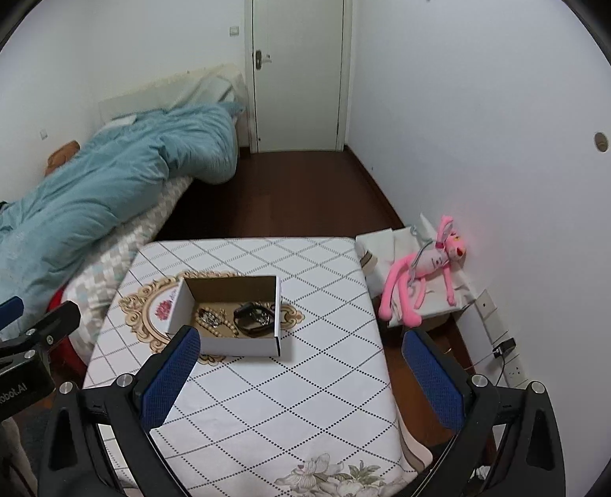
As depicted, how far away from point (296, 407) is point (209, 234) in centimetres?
120.5

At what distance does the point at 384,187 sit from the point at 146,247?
4.671ft

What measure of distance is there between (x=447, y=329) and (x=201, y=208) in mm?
1582

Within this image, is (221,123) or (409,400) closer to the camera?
(409,400)

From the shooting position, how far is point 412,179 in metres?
1.125

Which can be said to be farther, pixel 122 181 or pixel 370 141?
pixel 370 141

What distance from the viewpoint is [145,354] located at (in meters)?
0.351

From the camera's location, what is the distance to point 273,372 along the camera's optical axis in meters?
0.356

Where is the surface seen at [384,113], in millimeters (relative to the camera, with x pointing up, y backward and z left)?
(867, -1329, -508)

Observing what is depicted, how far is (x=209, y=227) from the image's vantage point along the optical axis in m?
1.384

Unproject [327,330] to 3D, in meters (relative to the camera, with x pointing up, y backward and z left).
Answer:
(-0.146, -0.417, -0.040)

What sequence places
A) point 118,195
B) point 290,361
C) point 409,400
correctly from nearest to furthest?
point 290,361, point 118,195, point 409,400

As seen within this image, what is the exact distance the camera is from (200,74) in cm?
159.7

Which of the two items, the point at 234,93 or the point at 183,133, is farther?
the point at 234,93

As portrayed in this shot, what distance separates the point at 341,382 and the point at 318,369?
1.75 inches

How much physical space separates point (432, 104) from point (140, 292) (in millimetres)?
1232

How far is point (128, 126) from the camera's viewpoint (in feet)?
4.649

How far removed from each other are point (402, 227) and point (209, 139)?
117.6cm

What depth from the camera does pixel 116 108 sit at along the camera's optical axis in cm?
158.0

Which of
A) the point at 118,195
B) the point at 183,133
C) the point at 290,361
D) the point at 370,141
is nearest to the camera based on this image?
the point at 290,361

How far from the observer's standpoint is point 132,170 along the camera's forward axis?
0.586 metres

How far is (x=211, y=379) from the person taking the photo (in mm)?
336

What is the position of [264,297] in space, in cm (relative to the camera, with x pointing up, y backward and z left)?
(-9.2, -45.1, 7.7)
